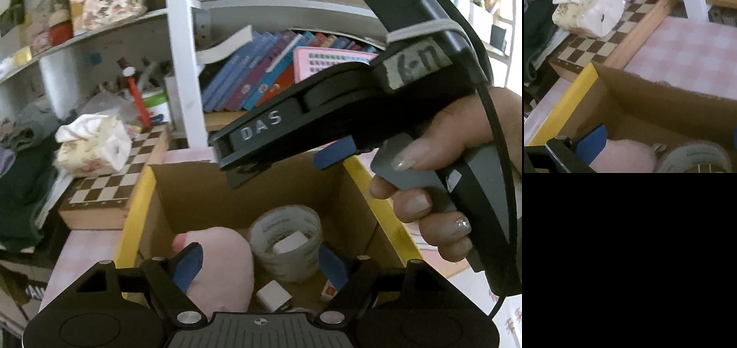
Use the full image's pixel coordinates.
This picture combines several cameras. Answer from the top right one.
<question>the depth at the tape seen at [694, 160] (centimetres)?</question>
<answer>24</answer>
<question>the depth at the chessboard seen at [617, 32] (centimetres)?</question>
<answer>41</answer>
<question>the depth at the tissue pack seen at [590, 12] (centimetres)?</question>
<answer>37</answer>
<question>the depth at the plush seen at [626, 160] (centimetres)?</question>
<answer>22</answer>
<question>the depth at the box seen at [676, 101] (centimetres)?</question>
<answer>21</answer>
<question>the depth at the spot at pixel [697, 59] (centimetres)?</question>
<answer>36</answer>
